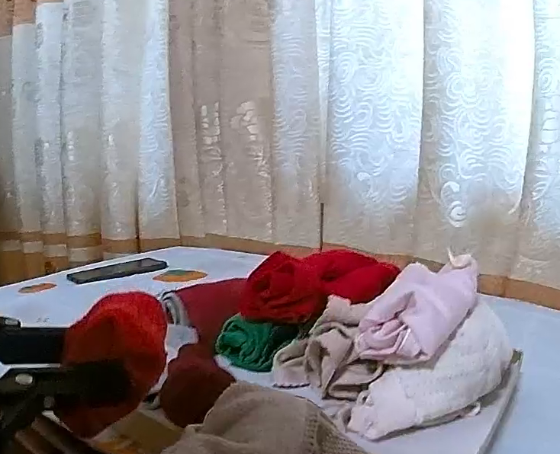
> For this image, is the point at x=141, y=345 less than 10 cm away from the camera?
no
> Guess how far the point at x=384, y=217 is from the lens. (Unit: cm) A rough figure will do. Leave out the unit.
73
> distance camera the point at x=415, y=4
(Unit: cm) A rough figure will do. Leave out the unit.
64
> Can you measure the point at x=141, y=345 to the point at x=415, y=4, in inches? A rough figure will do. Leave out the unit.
26
